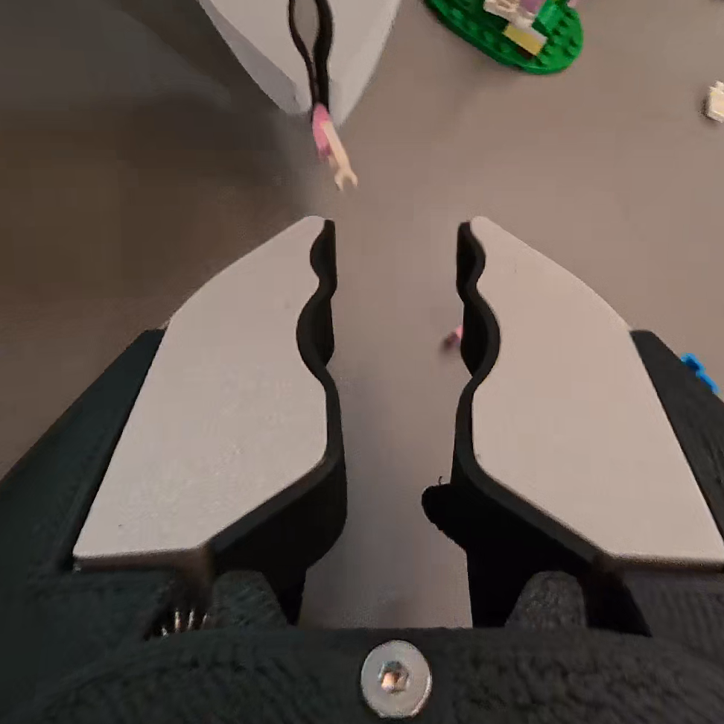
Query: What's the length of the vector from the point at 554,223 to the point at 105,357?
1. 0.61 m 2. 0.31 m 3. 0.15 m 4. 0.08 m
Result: 3
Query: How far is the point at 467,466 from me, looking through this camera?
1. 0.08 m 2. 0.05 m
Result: 1
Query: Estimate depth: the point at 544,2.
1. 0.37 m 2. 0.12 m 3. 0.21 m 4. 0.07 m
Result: 3
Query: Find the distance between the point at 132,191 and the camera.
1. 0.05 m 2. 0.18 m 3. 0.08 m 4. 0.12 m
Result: 2
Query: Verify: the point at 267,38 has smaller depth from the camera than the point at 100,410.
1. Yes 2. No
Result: 2
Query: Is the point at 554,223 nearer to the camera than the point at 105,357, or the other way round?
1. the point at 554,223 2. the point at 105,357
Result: 2
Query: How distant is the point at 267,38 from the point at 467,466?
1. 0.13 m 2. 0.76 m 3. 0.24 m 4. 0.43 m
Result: 1
